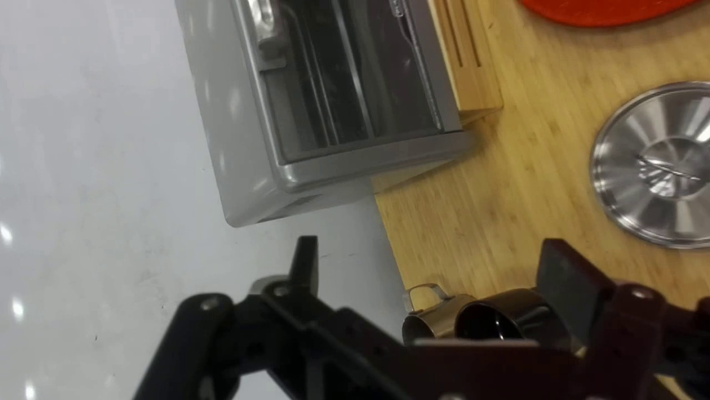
Work out whether the spot at [341, 255] or the spot at [68, 309] is the more distant one.
The spot at [341, 255].

Is the spot at [687, 239] less than 70 cm out from the lens?
Yes.

Find the depth of the spot at [607, 136].
About 32.9 cm.

Which one is closer to the lens, the spot at [288, 193] or the spot at [42, 292], in this image?
The spot at [288, 193].

What distance is the spot at [563, 44] from the camera at?
About 35.5 cm.

How much distance lies between the spot at [687, 239] and the spot at [68, 309], point to point?
About 79.9 cm.

